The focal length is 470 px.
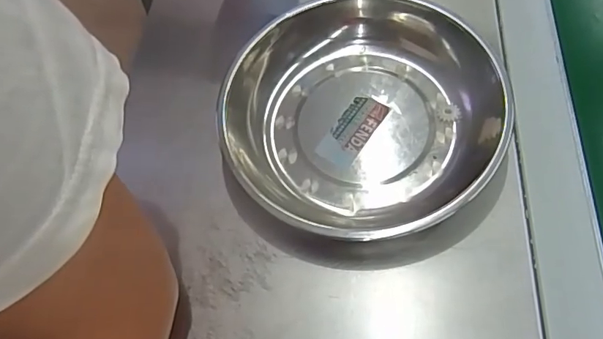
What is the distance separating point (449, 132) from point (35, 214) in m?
0.254

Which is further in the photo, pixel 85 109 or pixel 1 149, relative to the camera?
pixel 85 109

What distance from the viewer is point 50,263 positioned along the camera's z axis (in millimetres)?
178

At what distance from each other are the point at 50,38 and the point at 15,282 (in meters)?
0.093

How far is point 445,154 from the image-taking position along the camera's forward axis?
1.042 ft

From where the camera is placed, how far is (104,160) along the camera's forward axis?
19.8 cm

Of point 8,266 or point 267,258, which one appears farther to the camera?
point 267,258

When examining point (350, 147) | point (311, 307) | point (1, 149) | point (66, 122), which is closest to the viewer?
point (1, 149)

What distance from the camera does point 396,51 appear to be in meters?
0.348

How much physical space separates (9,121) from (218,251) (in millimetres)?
169

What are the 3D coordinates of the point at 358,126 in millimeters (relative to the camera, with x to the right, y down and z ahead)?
(42, -31, 336)

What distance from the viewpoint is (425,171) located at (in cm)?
31.3

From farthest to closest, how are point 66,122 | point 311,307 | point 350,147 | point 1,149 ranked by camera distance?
point 350,147 → point 311,307 → point 66,122 → point 1,149

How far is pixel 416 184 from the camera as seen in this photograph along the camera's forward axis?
31.1 centimetres

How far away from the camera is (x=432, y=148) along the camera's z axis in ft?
1.044

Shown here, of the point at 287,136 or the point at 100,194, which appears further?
the point at 287,136

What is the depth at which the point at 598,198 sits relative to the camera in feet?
0.962

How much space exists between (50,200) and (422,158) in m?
0.224

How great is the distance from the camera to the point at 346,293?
0.944 ft

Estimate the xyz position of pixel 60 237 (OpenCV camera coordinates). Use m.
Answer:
(-0.086, 0.024, 0.178)

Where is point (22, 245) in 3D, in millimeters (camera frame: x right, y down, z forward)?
(-94, 26, 169)

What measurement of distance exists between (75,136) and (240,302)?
150 millimetres

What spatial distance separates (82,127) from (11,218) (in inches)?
1.80
